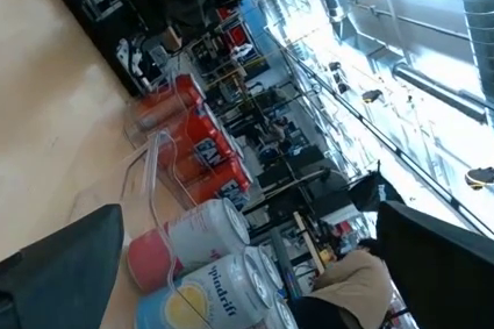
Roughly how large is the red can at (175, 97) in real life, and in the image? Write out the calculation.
Actual size ~ 11.8 cm
Edges: (137, 123), (197, 84)
Size in pixels = sqrt((197 - 137)**2 + (123 - 84)**2) = 72 px
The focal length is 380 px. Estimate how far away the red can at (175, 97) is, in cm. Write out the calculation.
Distance = focal length * actual size / size in pixels = 380 * 11.8 / 72 = 62.3 cm
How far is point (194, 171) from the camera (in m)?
0.676
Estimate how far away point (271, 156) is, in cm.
427.8
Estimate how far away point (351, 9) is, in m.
4.380
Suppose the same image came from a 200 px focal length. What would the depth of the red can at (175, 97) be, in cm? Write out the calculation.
Distance = focal length * actual size / size in pixels = 200 * 11.8 / 72 = 32.8 cm
